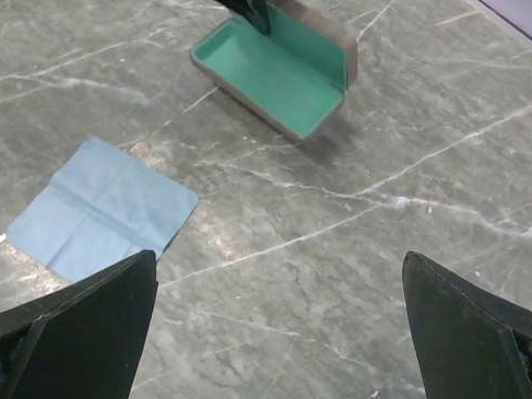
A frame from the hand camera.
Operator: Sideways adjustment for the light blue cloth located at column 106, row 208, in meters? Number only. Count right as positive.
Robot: -0.181
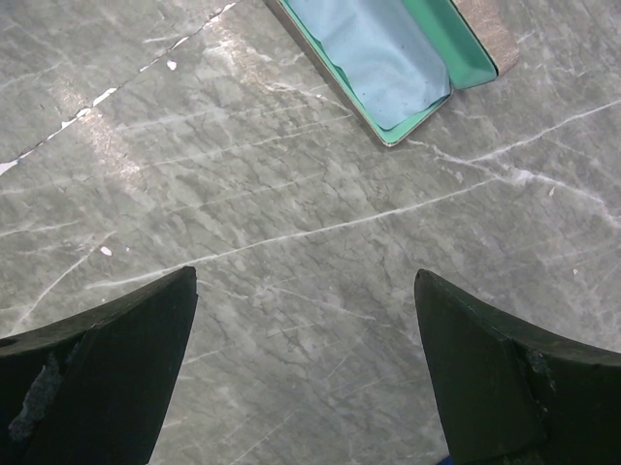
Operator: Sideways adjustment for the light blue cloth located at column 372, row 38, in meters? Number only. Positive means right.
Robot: 0.042
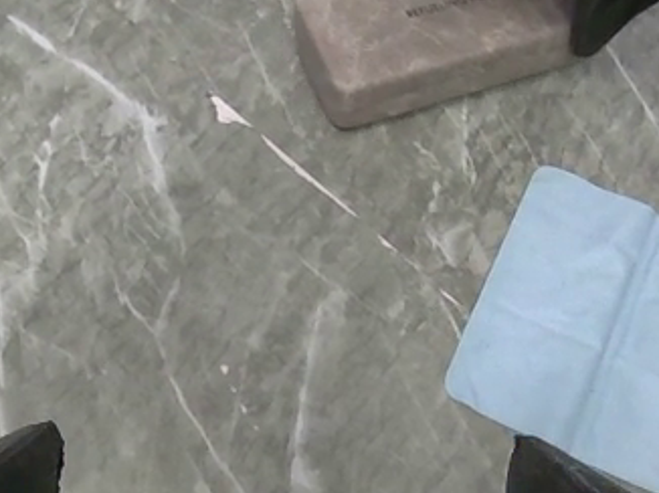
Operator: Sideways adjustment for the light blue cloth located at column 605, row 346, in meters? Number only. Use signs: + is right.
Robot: 0.146
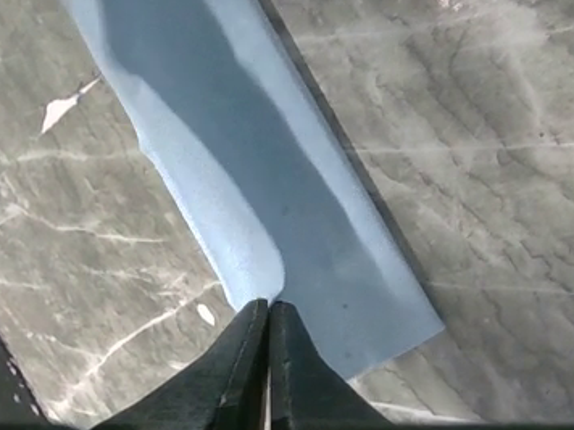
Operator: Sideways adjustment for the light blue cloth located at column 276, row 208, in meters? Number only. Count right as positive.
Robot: 0.001
